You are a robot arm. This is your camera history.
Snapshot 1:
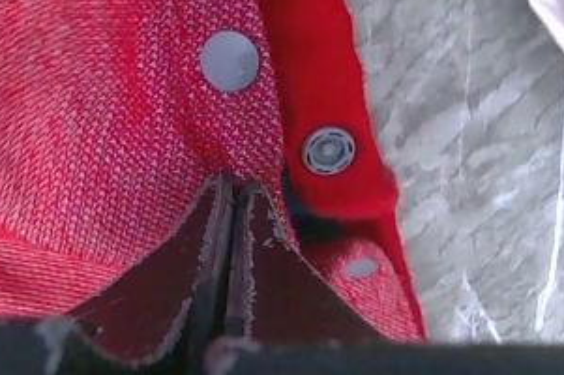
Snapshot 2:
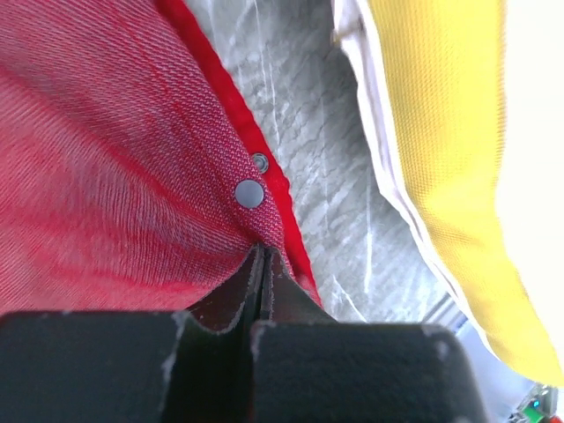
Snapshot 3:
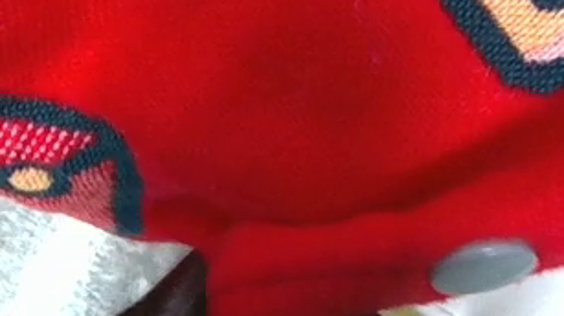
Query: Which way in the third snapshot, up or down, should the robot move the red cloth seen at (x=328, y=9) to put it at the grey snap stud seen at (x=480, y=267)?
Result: down
